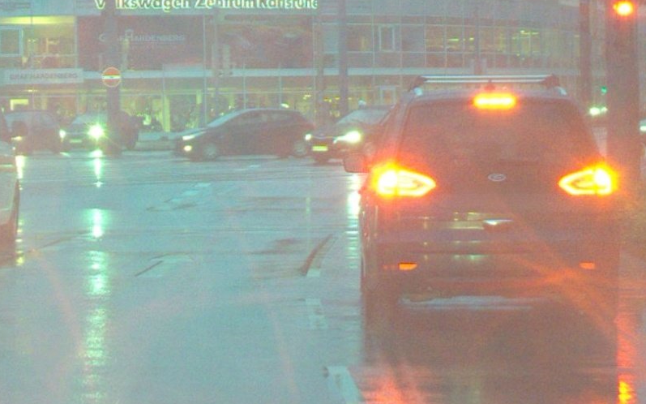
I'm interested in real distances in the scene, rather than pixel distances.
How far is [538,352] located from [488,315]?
470 mm

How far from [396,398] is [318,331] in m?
0.71

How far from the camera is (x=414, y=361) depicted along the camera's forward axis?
19.5 metres

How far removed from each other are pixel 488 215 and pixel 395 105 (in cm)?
100

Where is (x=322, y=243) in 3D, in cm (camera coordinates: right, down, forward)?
(0, 29, 1949)

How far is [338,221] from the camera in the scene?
19.5m

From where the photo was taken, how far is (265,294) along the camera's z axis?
64.3ft

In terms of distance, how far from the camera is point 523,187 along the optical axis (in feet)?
63.8

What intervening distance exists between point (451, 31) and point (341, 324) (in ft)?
7.13

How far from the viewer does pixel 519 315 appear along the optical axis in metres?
19.5

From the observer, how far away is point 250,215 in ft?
64.1

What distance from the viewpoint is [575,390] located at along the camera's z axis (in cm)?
1942

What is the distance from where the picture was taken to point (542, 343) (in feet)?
64.3

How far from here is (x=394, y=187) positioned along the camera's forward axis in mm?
19596

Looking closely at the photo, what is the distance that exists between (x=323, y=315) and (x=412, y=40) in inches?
79.0

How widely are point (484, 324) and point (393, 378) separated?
0.73 meters

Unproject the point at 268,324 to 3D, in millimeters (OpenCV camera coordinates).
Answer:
(-382, 856, 19558)

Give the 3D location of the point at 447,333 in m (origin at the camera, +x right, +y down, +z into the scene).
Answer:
(0.87, 0.91, 19.49)
